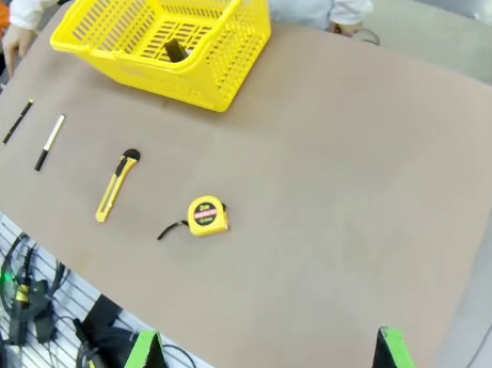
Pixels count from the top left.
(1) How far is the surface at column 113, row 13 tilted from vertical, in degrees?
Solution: 8
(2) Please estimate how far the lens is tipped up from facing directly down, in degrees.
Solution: 27
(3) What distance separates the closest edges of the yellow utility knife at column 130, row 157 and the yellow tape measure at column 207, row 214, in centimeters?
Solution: 12
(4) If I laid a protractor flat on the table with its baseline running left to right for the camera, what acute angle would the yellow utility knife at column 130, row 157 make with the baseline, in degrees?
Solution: 61
